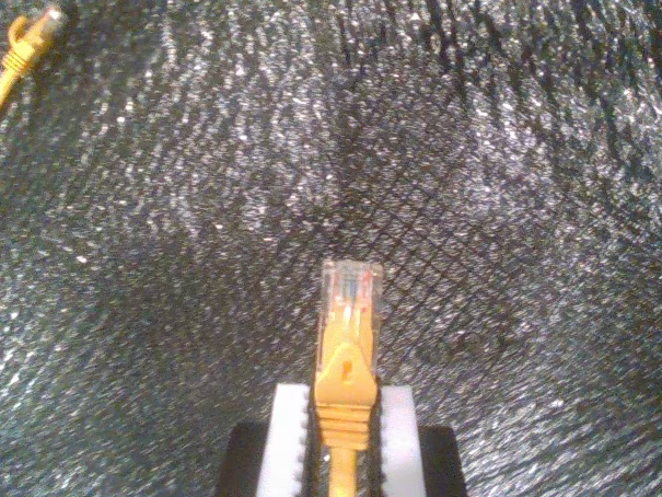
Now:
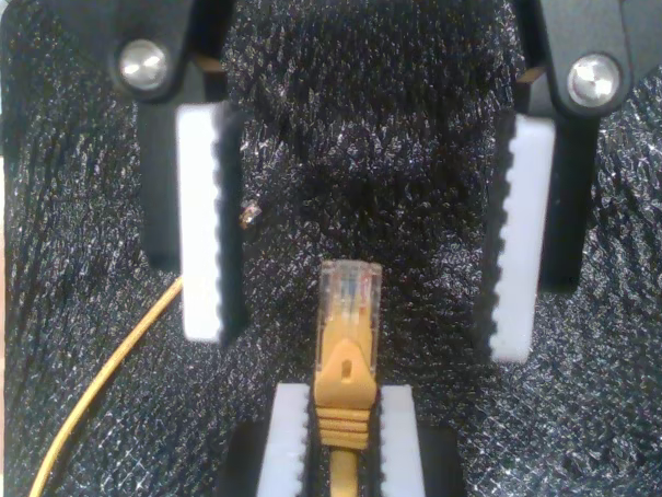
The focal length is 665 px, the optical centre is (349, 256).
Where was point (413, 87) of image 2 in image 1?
out of view
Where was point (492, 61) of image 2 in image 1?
out of view
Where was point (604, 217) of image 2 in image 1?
[464, 57]
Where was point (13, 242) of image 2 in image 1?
out of view
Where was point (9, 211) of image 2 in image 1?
out of view
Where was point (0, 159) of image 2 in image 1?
out of view
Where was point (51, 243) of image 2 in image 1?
out of view
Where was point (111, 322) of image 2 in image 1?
out of view
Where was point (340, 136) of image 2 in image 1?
out of view
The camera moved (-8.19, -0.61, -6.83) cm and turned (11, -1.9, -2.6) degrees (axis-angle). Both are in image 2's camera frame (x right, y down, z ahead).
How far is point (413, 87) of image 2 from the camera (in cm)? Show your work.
Match in image 1: out of view, so can't triangulate
Depth by eye ≈ 40.9 cm
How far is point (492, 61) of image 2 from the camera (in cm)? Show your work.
Match in image 1: out of view, so can't triangulate
Depth by eye ≈ 40.3 cm
